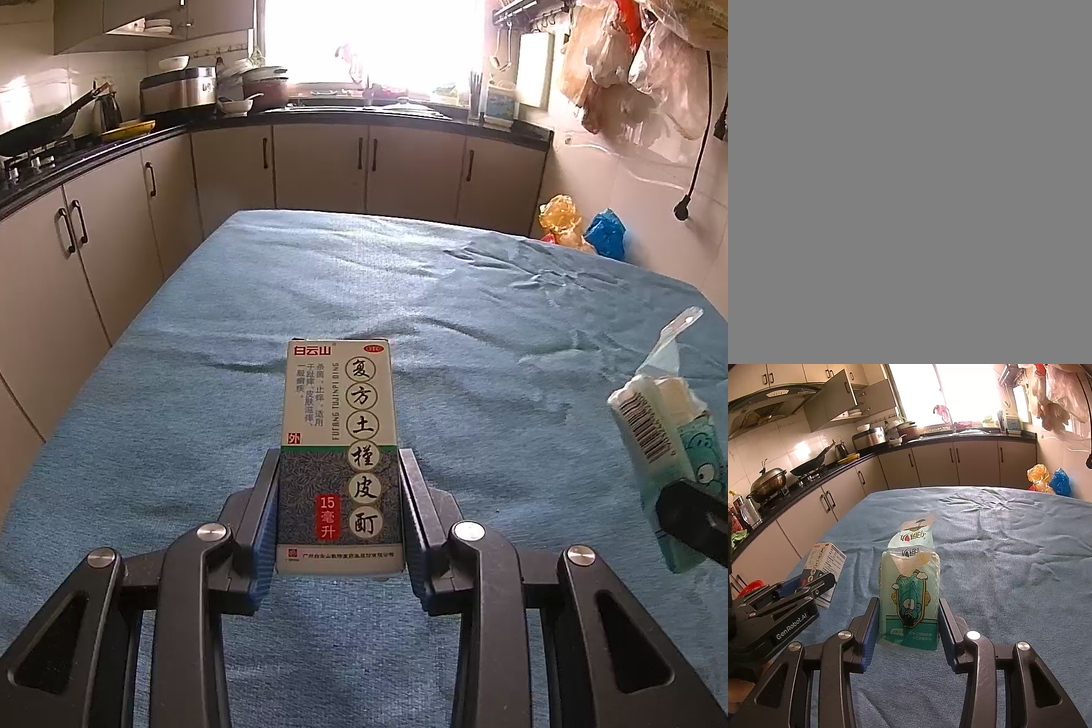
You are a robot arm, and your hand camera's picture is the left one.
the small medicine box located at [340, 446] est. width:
3.5 cm
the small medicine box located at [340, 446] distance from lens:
11.0 cm
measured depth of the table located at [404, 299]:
29.4 cm
